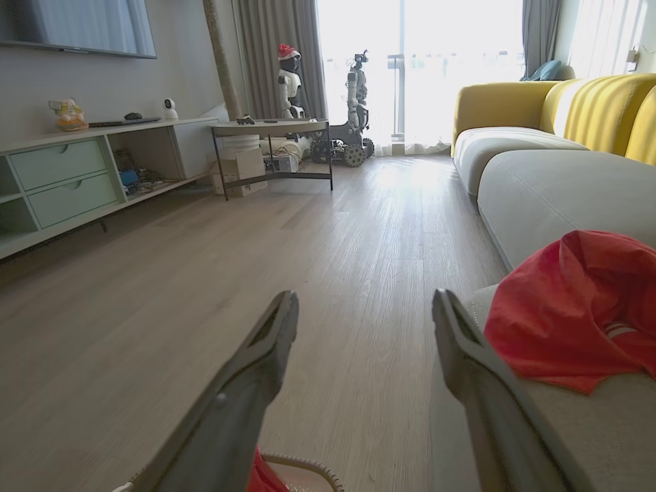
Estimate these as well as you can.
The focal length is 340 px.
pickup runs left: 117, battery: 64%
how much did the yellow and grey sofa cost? can't tell from a photo
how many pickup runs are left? 117 runs
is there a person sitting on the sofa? no, nobody's on it
how far pixel [607, 31] from pixel [239, 211]
Give it in meters. A rough figure will do. 2.6 m
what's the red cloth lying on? the light grey sofa seat
